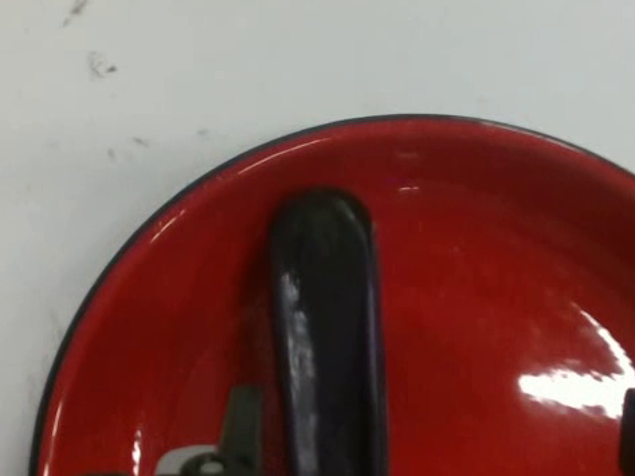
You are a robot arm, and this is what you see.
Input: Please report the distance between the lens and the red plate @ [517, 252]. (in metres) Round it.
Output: I'd estimate 0.31 metres.
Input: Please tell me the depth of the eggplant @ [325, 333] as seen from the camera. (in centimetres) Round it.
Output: 27 centimetres from the camera.
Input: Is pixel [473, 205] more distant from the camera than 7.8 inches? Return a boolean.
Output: true
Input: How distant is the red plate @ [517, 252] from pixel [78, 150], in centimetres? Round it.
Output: 18 centimetres
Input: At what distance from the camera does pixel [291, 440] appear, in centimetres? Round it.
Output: It's about 26 centimetres away.
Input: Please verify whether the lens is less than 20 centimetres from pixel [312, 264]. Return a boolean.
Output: false
